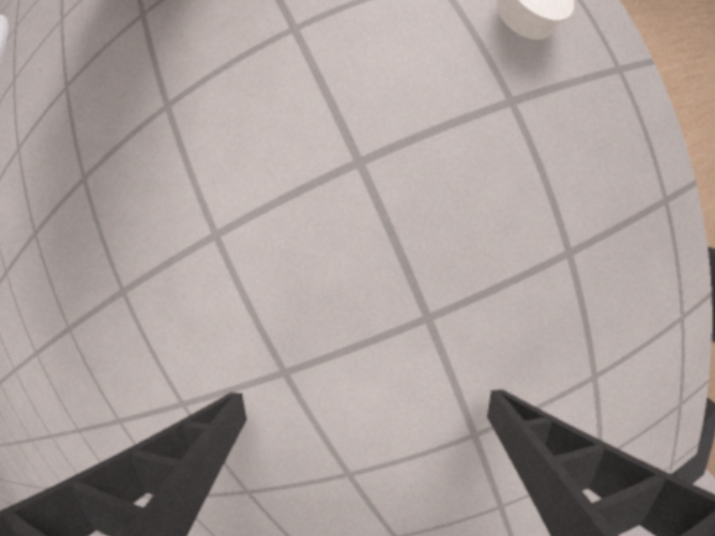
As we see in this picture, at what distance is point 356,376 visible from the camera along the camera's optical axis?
10.1cm

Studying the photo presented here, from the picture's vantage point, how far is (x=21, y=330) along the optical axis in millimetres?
118

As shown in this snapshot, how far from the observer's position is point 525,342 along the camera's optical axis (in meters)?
0.10

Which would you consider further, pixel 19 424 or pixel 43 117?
pixel 19 424

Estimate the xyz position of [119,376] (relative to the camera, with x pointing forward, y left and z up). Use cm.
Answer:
(11.2, 10.2, -4.6)

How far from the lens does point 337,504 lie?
114mm

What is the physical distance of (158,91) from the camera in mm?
90

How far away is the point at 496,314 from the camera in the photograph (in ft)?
0.31

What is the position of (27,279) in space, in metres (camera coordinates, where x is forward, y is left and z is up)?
(0.111, 0.168, -0.007)

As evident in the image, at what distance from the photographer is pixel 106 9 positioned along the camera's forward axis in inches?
3.30

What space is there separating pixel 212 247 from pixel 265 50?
2.52 inches

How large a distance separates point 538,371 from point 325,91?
4.34 inches

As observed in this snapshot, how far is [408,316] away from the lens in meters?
0.10

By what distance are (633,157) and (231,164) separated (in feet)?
0.43

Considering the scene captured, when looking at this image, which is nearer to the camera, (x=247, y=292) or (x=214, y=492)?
(x=247, y=292)

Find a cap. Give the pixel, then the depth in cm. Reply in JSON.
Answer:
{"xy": [534, 8], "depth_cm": 6.3}

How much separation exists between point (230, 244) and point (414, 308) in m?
0.06
